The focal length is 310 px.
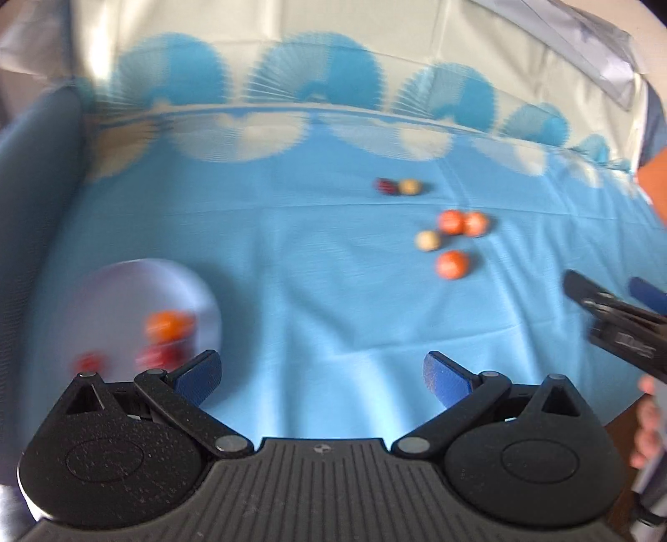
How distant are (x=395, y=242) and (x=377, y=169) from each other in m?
0.152

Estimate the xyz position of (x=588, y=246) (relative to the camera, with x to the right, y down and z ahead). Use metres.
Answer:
(0.526, -0.064, 0.450)

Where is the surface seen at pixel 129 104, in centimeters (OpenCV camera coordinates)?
(-36.6, -32.4, 42.5)

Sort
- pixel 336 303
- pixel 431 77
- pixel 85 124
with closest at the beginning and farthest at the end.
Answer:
pixel 336 303
pixel 85 124
pixel 431 77

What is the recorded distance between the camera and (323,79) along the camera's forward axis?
49.5 centimetres

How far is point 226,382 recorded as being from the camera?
27.9cm

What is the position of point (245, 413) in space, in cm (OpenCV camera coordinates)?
(-7.5, 12.7, 26.4)

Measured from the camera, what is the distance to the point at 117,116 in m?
0.430

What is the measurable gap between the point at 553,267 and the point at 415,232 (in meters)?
0.252

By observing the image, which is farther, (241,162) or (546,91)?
(546,91)

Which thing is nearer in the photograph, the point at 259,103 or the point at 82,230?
the point at 82,230

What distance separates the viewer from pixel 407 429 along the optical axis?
0.876 feet

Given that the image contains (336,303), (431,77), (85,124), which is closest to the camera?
(336,303)

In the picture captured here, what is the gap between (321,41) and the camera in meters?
0.437

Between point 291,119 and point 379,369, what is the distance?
1.512ft

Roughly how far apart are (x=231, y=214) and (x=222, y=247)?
0.184ft

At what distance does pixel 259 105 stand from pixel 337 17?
0.745 ft

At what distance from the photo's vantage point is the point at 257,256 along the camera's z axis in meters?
0.365

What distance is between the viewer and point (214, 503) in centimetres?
4.1

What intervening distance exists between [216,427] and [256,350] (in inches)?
9.51

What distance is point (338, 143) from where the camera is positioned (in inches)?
19.91

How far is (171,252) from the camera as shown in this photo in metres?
0.355

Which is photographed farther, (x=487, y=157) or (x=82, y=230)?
(x=487, y=157)
